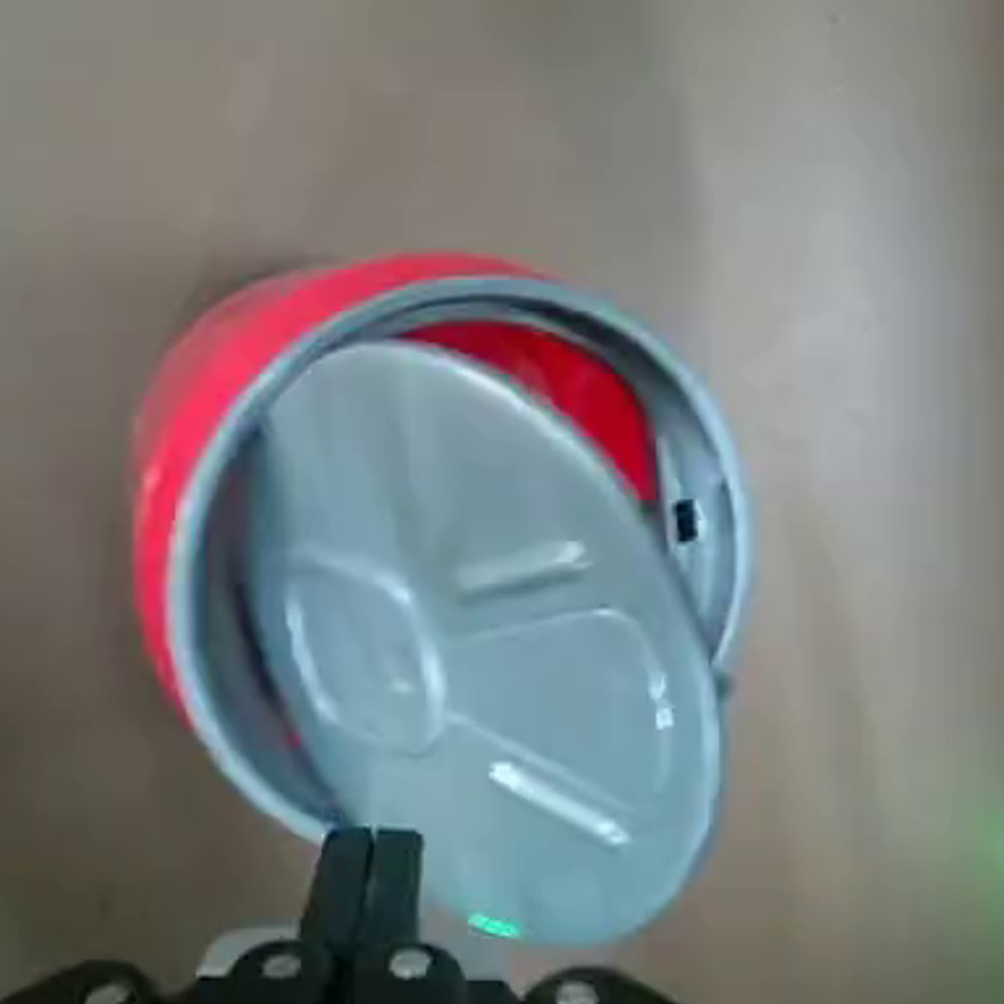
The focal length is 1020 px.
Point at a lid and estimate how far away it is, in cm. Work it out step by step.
Pixel: (487, 652)
Endpoints: (361, 346), (602, 940)
Span in pixels = √((602 - 361)² + (940 - 346)²) = 641 px
Actual span ≈ 15.9 cm
Depth = focal length × actual span / span in pixels = 1020 × 15.9 / 641 = 25.3 cm
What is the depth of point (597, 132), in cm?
46.5
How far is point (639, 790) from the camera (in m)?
0.251
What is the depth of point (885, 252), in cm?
51.8
